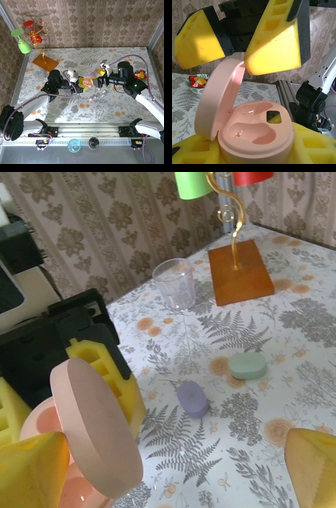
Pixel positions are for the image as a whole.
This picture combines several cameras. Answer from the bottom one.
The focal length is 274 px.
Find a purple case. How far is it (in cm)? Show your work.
Pixel: (192, 400)
Endpoints: (184, 381), (202, 417)
Size in the image = √((202 − 184)² + (417 − 381)²) = 40 px
Actual size ≈ 6.3 cm
Distance = focal length × actual size ÷ size in the image = 274 × 6.3 ÷ 40 = 43.2 cm
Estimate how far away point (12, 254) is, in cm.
12.6
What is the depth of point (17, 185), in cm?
55.4
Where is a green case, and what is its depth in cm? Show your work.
Pixel: (247, 366)
Endpoints: (228, 366), (266, 366)
Size in the image = 266 − 228 = 38 px
Actual size ≈ 5.8 cm
Distance = focal length × actual size ÷ size in the image = 274 × 5.8 ÷ 38 = 41.8 cm
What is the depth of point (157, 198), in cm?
71.4
